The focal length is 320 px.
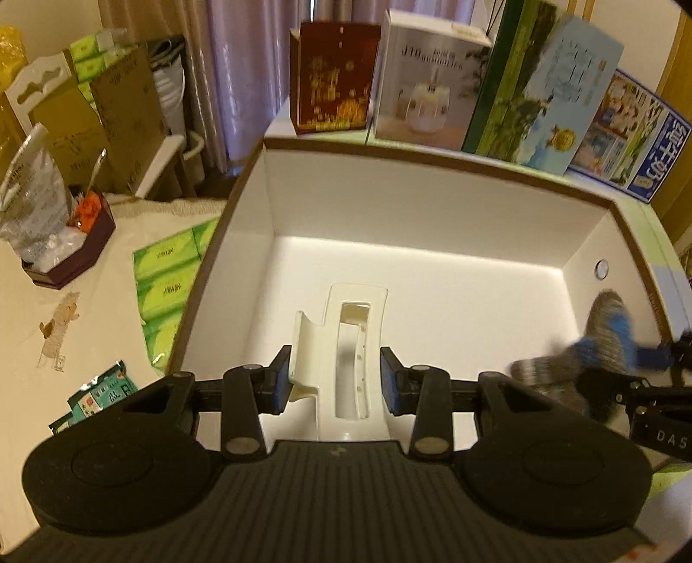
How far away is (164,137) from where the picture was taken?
1.011 meters

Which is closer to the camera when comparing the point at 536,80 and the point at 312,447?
the point at 312,447

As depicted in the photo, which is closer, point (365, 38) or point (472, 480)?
point (472, 480)

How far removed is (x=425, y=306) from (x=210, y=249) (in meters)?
0.194

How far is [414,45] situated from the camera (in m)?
0.311

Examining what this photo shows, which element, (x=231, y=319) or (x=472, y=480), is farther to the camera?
(x=231, y=319)

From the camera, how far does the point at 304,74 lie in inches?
14.02

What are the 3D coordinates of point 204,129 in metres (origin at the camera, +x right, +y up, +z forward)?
(-0.630, 0.680, 1.318)

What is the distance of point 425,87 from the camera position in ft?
1.177

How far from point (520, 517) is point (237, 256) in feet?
0.679

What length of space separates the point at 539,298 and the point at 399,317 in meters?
0.162

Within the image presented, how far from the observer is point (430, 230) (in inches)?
11.56

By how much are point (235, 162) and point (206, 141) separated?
19.9 cm

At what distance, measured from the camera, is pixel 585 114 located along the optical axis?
33.1 centimetres

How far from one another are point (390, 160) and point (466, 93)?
23.4cm

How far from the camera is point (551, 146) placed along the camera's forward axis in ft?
1.293

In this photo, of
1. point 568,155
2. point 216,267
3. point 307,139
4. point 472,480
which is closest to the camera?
point 472,480

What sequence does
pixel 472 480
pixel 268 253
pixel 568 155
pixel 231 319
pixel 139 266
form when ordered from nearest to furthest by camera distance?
pixel 472 480
pixel 231 319
pixel 268 253
pixel 568 155
pixel 139 266

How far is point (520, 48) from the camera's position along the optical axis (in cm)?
28.0

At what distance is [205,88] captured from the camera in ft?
3.774

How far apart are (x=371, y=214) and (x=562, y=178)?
401 mm

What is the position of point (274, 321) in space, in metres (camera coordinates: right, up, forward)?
(-0.054, -0.040, 0.269)

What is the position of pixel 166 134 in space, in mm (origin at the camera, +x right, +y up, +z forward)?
(-659, 539, 1030)
